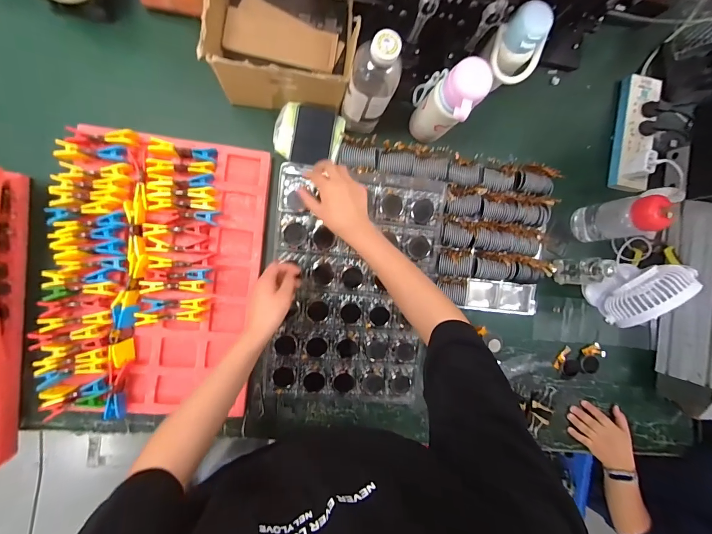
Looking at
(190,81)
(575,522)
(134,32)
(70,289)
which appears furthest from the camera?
(190,81)

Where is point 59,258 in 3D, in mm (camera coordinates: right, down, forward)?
(-495, -14, 587)

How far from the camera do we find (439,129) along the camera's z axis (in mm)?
644

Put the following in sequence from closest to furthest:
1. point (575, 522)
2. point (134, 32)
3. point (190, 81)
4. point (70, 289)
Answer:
1. point (575, 522)
2. point (70, 289)
3. point (134, 32)
4. point (190, 81)

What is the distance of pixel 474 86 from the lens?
53.3 cm

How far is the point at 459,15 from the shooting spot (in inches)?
23.55

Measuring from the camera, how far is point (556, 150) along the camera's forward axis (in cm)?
80.4

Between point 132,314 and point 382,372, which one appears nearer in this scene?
point 132,314

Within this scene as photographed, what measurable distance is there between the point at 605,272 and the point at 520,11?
0.493 metres

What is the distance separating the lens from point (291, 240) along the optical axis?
0.647 m

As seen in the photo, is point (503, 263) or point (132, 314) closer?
point (132, 314)

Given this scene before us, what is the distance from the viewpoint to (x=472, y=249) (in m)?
0.697

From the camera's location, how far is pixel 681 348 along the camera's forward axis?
72.6cm

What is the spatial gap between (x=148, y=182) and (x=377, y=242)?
16.38 inches

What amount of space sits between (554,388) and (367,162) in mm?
636

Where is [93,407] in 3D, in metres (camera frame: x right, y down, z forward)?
(-0.458, 0.245, 0.613)

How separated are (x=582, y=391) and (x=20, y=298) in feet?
3.761

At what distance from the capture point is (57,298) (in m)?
0.592

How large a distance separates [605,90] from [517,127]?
19.6cm

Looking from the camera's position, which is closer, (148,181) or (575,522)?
(575,522)

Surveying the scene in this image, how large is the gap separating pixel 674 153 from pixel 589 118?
205 millimetres

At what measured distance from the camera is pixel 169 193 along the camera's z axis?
24.16 inches

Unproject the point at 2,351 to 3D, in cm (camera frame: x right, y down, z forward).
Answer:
(-58.2, 13.9, 57.7)
